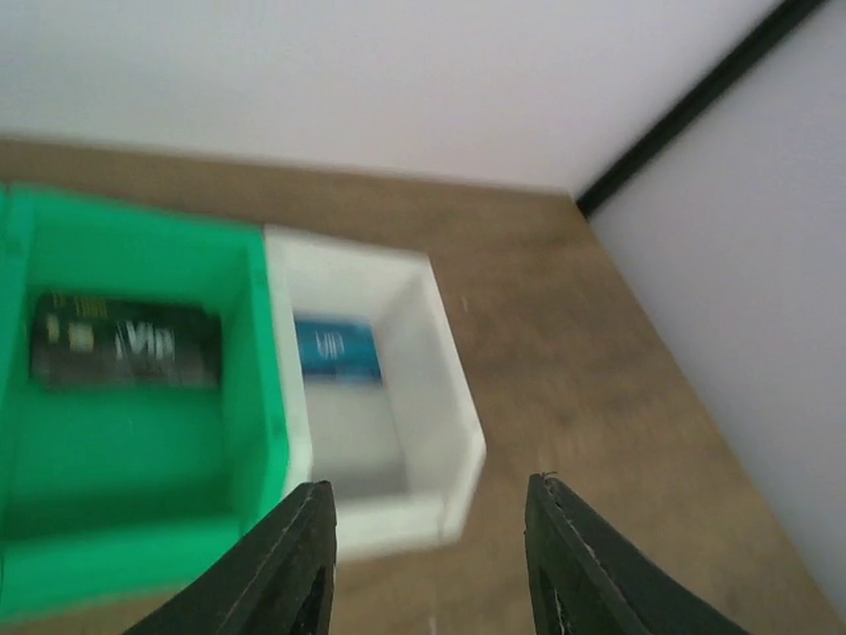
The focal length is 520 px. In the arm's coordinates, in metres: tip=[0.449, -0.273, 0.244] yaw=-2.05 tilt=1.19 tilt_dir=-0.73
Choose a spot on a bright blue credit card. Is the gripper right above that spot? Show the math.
Bright blue credit card: at (336, 347)
Spot straight below the gripper: below the picture
Error right in the picture ≈ 0.050 m
Error up in the picture ≈ 0.194 m
Picture right, in the arm's axes = (cos(yaw), sin(yaw)) = (cos(-2.05), sin(-2.05)) = (-0.461, -0.887)
Picture up, in the arm's axes = (-sin(yaw), cos(yaw)) = (0.887, -0.461)
Move = error right × picture right + error up × picture up = 0.050 × (-0.461, -0.887) + 0.194 × (0.887, -0.461) = (0.149, -0.134) m
Goal = tip + move = (0.449, -0.273) + (0.149, -0.134) = (0.598, -0.407) m
Length of the move = √(0.149² + (-0.134)²) = 0.200 m
Lined up (within 0.02 m)? 0.200 ≥ 0.02, so no
